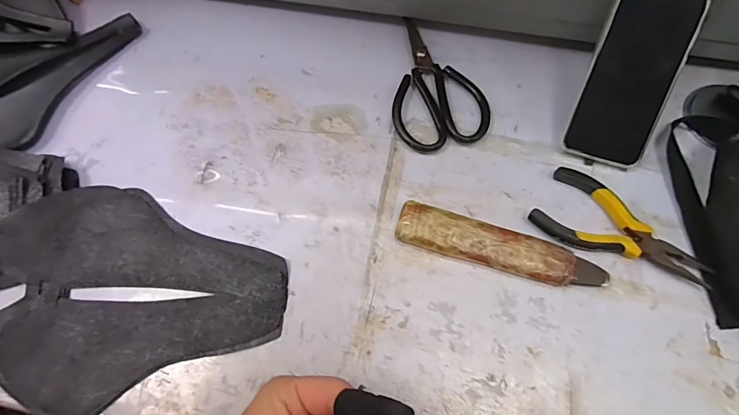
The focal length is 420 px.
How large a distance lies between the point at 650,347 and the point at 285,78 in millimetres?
443

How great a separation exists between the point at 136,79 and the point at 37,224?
0.606 feet

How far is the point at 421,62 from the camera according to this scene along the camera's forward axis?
0.46 m

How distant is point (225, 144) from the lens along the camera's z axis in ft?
1.47

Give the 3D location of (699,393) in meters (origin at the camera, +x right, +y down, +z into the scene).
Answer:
(0.270, 0.152, 0.344)

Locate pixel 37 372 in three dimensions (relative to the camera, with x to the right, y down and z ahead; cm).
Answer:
(-28.4, 14.1, 35.9)

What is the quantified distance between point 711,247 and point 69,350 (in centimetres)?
57.1

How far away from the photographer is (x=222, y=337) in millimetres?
370

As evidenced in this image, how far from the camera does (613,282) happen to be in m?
0.38

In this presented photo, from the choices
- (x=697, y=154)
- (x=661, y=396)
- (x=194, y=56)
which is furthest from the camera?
(x=194, y=56)

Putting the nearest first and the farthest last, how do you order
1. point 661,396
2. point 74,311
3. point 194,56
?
1. point 661,396
2. point 74,311
3. point 194,56

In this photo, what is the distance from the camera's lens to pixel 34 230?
15.37 inches

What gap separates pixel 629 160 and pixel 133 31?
0.57 metres

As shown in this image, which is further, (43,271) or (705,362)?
(43,271)

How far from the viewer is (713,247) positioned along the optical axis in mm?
372

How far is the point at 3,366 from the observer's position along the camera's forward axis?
0.37 m

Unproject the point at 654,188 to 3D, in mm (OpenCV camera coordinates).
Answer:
(279, -18, 412)

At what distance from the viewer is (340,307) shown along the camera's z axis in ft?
1.25

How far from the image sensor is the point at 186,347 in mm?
367

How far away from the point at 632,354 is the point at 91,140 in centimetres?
56.7

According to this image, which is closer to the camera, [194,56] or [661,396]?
[661,396]

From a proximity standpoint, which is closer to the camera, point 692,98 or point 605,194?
point 605,194

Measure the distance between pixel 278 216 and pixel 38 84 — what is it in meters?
0.31
